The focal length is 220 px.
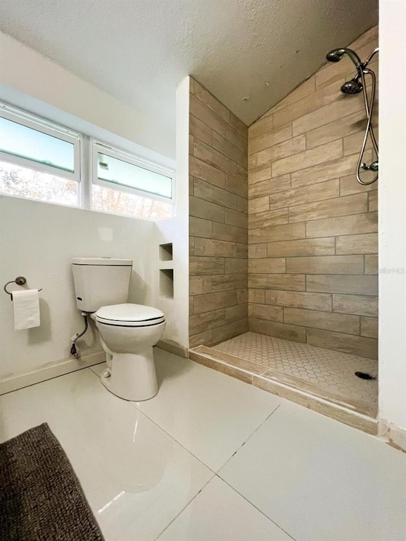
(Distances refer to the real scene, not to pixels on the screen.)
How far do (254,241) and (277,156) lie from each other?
80cm

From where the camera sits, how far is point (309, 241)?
181cm

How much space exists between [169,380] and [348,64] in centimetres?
259

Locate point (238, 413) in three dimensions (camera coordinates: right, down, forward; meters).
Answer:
(0.17, 0.68, 1.05)

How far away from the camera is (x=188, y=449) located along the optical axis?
0.84m

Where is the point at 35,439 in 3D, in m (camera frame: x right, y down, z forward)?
(-0.67, 0.68, 0.88)

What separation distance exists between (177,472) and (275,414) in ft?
1.70

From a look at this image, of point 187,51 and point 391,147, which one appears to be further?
point 187,51

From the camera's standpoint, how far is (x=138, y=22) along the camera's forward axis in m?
1.31

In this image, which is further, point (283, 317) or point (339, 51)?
point (283, 317)

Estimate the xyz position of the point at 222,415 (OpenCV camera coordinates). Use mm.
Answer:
(91, 681, 1037)

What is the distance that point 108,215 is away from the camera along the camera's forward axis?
5.42 ft

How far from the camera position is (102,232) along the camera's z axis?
1634 millimetres

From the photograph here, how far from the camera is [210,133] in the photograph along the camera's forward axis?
182cm

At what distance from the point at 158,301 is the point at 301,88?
2.19 meters

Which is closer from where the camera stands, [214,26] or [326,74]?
[214,26]

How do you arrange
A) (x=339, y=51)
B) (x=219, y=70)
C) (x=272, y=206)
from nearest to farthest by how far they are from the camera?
1. (x=339, y=51)
2. (x=219, y=70)
3. (x=272, y=206)

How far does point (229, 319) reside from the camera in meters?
1.97

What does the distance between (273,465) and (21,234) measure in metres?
1.68

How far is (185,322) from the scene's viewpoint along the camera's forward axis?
5.43 feet

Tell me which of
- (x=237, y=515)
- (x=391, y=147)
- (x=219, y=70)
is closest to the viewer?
(x=237, y=515)

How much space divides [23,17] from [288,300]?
8.27ft

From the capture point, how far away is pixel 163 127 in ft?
6.82
